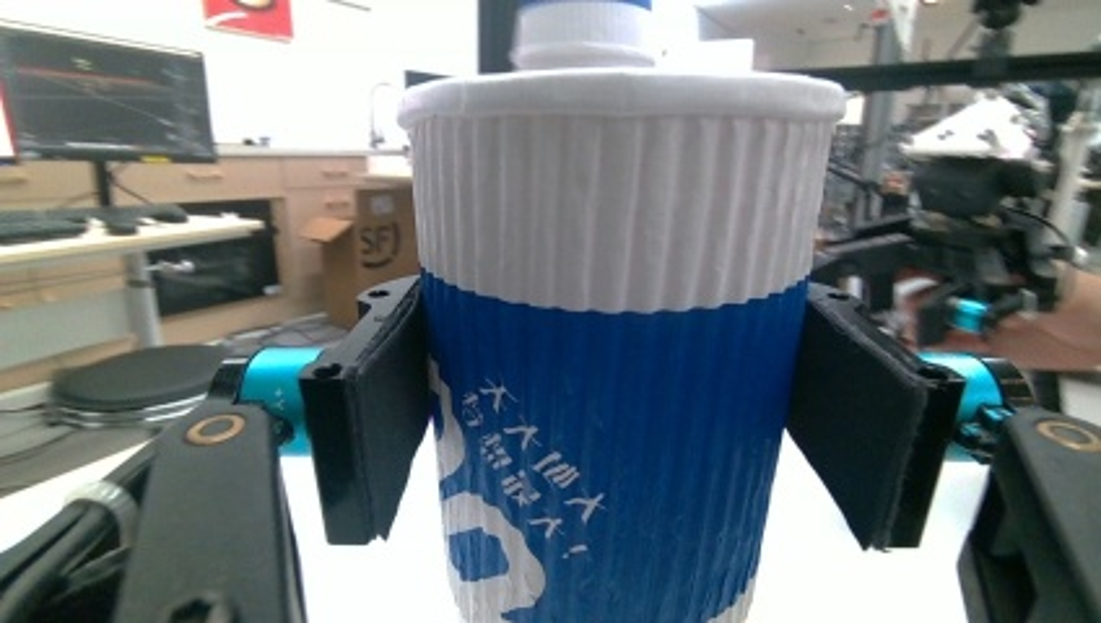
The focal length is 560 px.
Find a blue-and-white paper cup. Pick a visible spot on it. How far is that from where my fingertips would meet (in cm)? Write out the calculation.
Where the fingertips would meet: at (603, 341), depth ≈ 11.2 cm
Blue-and-white paper cup: at (616, 185), depth ≈ 6.2 cm
Forward = object depth − fingertip depth = 6.2 − 11.2 = -5.0 cm
Right of the fingertips ≈ -0.3 cm
Down from the fingertips ≈ -2.0 cm
Straight-line distance = √(forward² + right² + down²) = √((-5.0)² + (-0.3)² + (-2.0)²) = 5.4 cm
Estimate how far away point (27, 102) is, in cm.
135.2
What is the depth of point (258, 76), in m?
2.711
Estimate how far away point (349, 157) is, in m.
2.892
